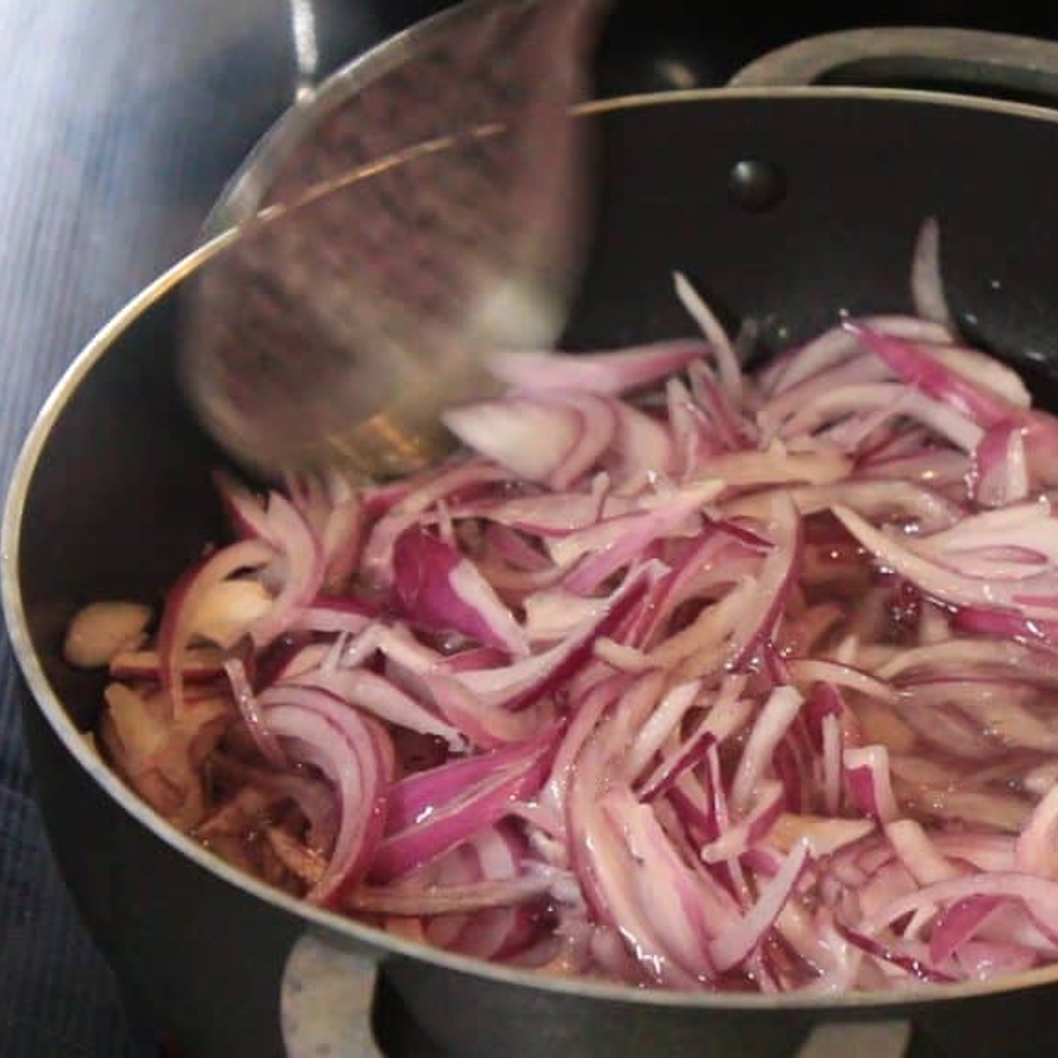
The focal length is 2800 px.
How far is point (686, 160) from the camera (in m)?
0.64
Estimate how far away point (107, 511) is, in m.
0.56
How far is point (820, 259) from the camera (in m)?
0.66
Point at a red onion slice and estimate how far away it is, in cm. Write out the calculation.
Location: (344, 768)
Edges: (315, 691), (362, 873)
Size in the image = √((362 - 315)² + (873 - 691)²) = 188 px
Real size ≈ 3.6 cm
Distance from the camera = focal length × real size / size in the image = 2800 × 3.6 / 188 = 53.6 cm
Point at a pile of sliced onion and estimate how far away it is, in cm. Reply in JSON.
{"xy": [774, 676], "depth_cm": 56.4}
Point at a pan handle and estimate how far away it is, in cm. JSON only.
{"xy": [979, 72], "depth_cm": 64.1}
